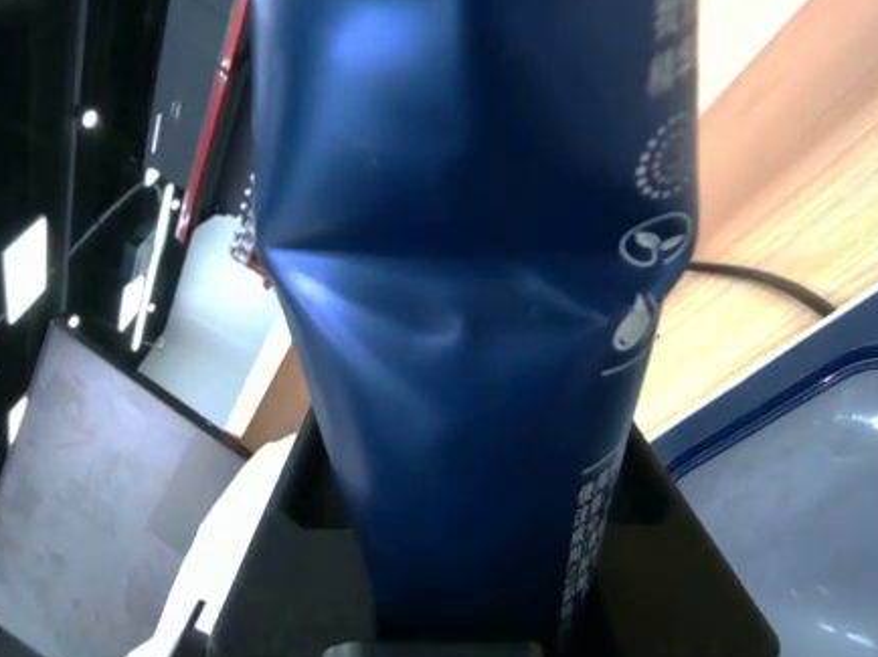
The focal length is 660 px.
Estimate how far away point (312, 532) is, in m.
0.078
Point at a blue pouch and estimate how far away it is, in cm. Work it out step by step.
Location: (468, 294)
Endpoints: (286, 315), (658, 315)
Size in the image = 658 - 286 = 372 px
True size: about 3.1 cm
Distance = focal length * true size / size in the image = 660 * 3.1 / 372 = 5.5 cm
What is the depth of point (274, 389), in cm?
57.5
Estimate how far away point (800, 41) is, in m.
0.315
